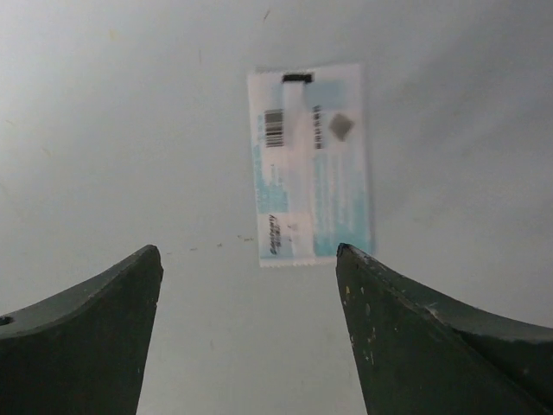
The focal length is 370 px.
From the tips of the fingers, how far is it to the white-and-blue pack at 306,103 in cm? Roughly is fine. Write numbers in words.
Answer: nine centimetres
